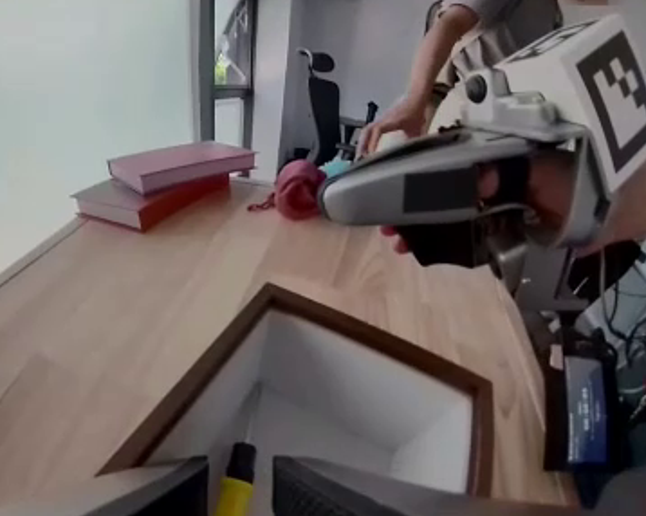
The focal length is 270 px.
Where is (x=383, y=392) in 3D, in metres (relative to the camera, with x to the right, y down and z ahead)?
(0.037, 0.072, 0.144)

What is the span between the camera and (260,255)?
33.8cm

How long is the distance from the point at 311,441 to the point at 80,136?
1.081m

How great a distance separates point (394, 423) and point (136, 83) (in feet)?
4.501

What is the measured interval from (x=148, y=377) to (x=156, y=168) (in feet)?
1.122

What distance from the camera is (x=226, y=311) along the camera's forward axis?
0.246 meters

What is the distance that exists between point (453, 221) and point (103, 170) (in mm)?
1139

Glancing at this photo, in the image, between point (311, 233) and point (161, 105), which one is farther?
point (161, 105)

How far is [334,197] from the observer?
0.151m

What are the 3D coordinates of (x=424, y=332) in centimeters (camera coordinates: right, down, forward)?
(11.1, 7.5, 29.1)

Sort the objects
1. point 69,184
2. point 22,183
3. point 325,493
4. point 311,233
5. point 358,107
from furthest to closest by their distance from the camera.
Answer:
point 358,107 → point 69,184 → point 22,183 → point 311,233 → point 325,493

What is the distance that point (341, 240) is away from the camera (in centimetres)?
41.6

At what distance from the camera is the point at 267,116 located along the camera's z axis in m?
2.393

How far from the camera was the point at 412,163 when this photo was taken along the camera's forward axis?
136 millimetres

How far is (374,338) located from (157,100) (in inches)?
57.31

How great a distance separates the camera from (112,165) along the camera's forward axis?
392 millimetres

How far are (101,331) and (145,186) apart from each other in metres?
0.256

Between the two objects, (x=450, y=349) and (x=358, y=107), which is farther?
(x=358, y=107)

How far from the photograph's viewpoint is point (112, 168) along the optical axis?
15.69 inches

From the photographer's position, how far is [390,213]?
5.66 inches

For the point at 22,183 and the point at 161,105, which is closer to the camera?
the point at 22,183

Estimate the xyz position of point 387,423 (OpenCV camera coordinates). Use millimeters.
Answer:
(45, 98, 153)

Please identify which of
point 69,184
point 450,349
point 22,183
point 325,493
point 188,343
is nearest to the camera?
point 325,493
